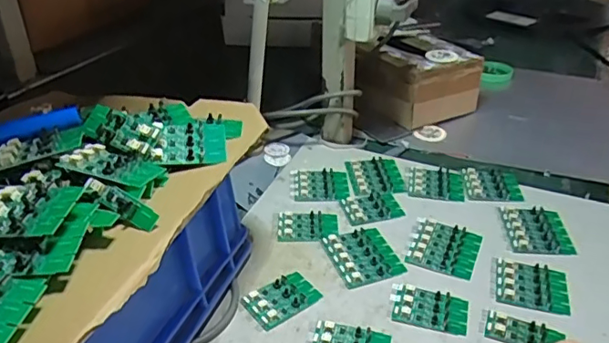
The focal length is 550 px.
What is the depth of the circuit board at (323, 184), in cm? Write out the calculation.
Opposite edges: (290, 186), (348, 183)
Real size ≈ 6.7 cm
Size in the image = √((348 − 290)² + (186 − 183)²) = 58 px
Depth = focal length × real size ÷ size in the image = 550 × 6.7 ÷ 58 = 63.5 cm
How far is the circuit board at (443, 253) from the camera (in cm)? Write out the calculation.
Opposite edges: (409, 239), (477, 258)
Real size ≈ 7.0 cm
Size in the image = √((477 − 409)² + (258 − 239)²) = 71 px
Depth = focal length × real size ÷ size in the image = 550 × 7.0 ÷ 71 = 54.2 cm
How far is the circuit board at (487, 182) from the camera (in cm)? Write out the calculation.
Opposite edges: (459, 171), (523, 200)
Real size ≈ 8.1 cm
Size in the image = √((523 − 459)² + (200 − 171)²) = 70 px
Depth = focal length × real size ÷ size in the image = 550 × 8.1 ÷ 70 = 63.6 cm
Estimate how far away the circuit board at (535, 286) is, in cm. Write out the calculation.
Opposite edges: (491, 280), (568, 292)
Real size ≈ 7.2 cm
Size in the image = √((568 − 491)² + (292 − 280)²) = 78 px
Depth = focal length × real size ÷ size in the image = 550 × 7.2 ÷ 78 = 50.8 cm
